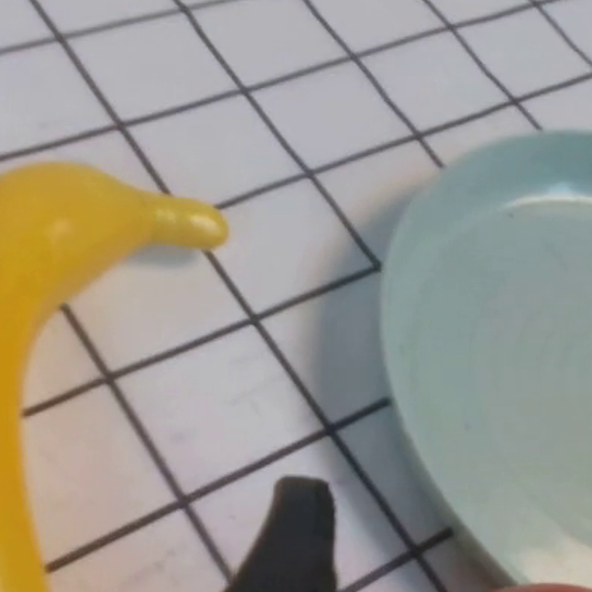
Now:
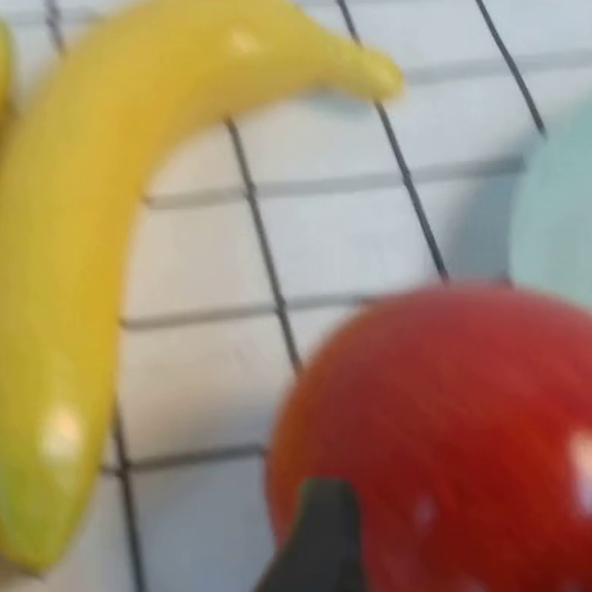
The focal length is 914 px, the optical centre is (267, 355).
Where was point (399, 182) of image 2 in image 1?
[247, 323]
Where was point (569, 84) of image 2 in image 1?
[366, 185]
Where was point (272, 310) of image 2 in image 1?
[175, 505]
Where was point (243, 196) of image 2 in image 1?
[102, 382]
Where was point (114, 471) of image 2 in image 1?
out of view
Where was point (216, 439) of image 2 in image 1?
out of view
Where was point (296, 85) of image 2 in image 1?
[127, 255]
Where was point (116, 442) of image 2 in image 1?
out of view
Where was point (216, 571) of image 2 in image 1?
out of view
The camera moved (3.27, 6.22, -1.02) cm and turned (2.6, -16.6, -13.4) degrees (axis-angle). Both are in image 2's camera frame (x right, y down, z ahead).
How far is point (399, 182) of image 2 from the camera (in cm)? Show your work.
Match in image 1: (247, 323)
Lens distortion: small
Without the rotation = (247, 323) rotated by (-2.6, 16.6, 13.4) degrees = (519, 392)
Parallax in y = 392 - 182 = 210 px
Pixels from centre = 392 - 355 = 37 px
Depth = (focal length · move down - pixels from centre · move ahead) / parallax = (914 · 6.22 - 37 · (-1.02)) / 210 = (5685.08 - (-37.74)) / 210 = 5722.82 / 210 = 27.3 cm
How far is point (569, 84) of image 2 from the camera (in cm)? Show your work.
Match in image 1: (366, 185)
Lens distortion: small
Without the rotation = (366, 185) rotated by (-2.6, 16.6, 13.4) degrees = (683, 277)
Parallax in y = 277 - 84 = 193 px
Pixels from centre = 277 - 355 = -78 px
Depth = (focal length · move down - pixels from centre · move ahead) / parallax = (914 · 6.22 - (-78) · (-1.02)) / 193 = (5685.08 - 79.56) / 193 = 5605.52 / 193 = 29.0 cm
